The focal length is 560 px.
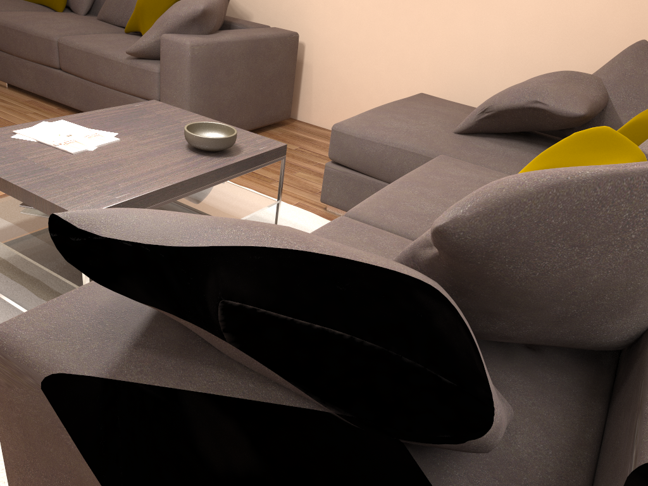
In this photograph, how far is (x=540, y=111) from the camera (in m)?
2.76

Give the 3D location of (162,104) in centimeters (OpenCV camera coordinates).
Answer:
(-83, -71, 288)

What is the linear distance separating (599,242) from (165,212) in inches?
29.8

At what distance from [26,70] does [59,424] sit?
432cm

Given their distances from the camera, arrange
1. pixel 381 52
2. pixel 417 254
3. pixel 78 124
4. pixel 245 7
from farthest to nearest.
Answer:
pixel 245 7
pixel 381 52
pixel 78 124
pixel 417 254

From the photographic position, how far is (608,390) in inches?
53.5

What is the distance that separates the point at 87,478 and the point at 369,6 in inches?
161

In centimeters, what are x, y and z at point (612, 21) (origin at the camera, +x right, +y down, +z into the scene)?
(180, -138, 350)

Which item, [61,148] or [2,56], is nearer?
[61,148]

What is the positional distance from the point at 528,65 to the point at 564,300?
3218 mm

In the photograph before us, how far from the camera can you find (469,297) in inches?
43.8

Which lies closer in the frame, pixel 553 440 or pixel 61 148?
pixel 553 440

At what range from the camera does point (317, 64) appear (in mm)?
4674

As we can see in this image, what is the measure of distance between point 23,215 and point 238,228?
1706 millimetres

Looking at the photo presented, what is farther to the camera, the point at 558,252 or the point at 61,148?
the point at 61,148

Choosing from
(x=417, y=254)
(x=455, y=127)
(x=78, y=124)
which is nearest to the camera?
(x=417, y=254)

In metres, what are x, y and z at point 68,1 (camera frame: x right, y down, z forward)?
(-2.31, -2.19, 5.09)

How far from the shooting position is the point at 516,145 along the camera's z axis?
297cm

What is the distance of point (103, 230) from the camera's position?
88 cm

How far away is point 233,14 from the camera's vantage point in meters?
4.95

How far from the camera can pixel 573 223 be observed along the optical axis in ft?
3.05

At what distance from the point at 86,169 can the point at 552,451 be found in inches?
68.8

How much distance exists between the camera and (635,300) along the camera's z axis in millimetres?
1092
